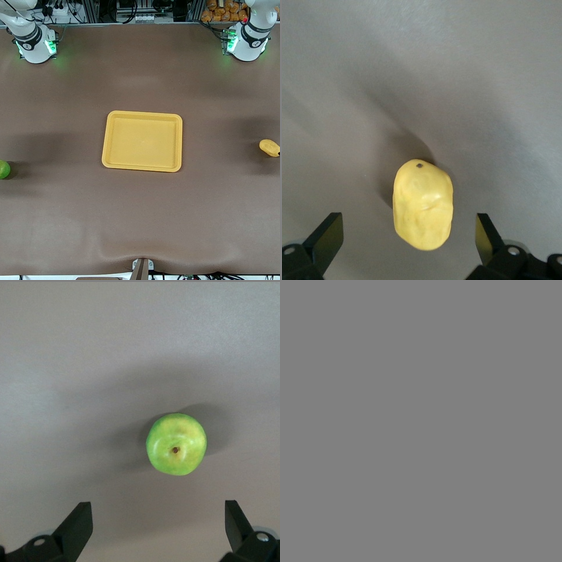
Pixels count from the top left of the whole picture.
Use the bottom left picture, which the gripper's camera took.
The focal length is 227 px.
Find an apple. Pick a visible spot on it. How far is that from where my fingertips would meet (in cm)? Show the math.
Where the fingertips would meet: at (158, 505), depth ≈ 16.4 cm
Apple: at (175, 443), depth ≈ 28.3 cm
Forward = object depth − fingertip depth = 28.3 − 16.4 = 11.9 cm
Right of the fingertips ≈ 1.4 cm
Down from the fingertips ≈ -3.4 cm
Total distance = √(forward² + right² + down²) = √(11.9² + 1.4² + (-3.4)²) = 12.5 cm
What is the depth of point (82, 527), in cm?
13.3
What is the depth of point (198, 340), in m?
0.305
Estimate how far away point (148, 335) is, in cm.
30.6
